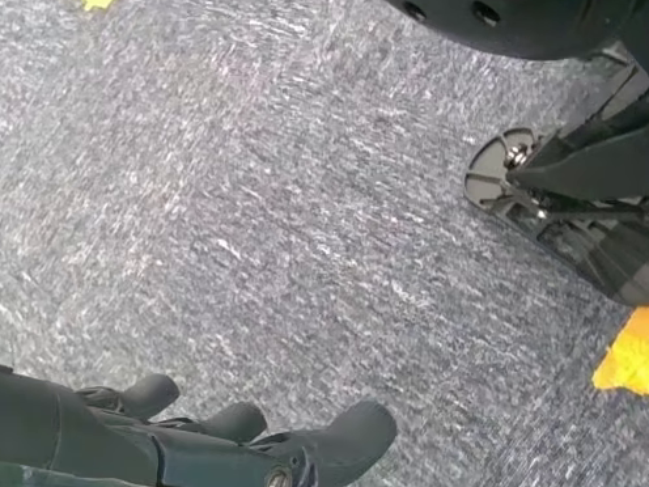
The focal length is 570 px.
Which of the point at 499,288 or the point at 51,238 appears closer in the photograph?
the point at 499,288

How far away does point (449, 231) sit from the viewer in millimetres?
657

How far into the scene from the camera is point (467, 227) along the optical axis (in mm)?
652

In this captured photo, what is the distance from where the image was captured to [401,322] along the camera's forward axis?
0.65 metres

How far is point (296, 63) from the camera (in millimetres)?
813

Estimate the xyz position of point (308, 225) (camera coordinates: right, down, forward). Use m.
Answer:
(-0.023, -0.022, 0.724)

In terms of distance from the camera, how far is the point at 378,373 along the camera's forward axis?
635mm

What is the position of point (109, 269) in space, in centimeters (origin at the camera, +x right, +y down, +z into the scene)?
(-33.1, 3.9, 82.7)

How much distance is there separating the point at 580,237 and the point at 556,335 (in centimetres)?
9.7

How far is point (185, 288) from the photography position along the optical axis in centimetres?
76.4

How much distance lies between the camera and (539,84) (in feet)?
2.23

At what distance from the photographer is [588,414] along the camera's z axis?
554 millimetres

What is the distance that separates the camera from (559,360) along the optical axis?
1.894 feet

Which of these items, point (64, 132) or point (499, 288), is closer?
point (499, 288)

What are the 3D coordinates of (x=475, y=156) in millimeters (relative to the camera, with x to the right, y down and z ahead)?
(163, -95, 663)

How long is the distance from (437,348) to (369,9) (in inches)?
18.38

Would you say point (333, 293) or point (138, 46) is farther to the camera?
point (138, 46)

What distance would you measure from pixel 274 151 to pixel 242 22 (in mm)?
242

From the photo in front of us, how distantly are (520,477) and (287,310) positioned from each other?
306 millimetres

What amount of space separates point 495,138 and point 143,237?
494mm

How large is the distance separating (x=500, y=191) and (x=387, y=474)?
1.058 ft
